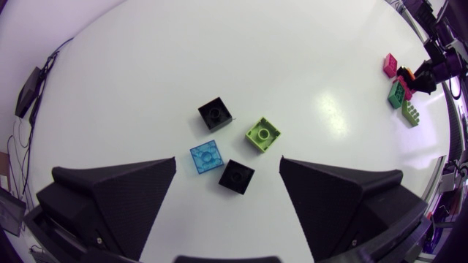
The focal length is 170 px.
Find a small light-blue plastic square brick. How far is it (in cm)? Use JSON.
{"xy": [207, 156], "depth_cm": 18.8}
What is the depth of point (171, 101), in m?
0.235
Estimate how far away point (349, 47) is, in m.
0.252
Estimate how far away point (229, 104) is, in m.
0.228
